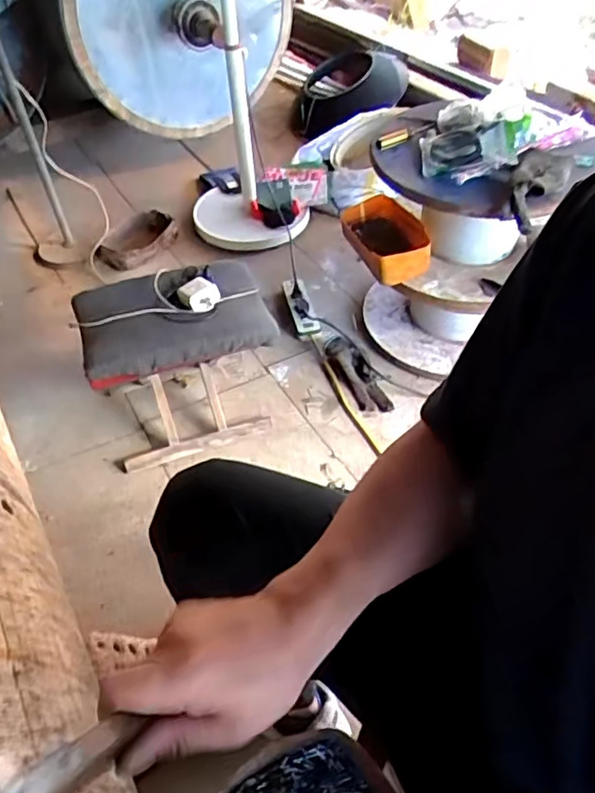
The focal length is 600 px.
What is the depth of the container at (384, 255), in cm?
119.5
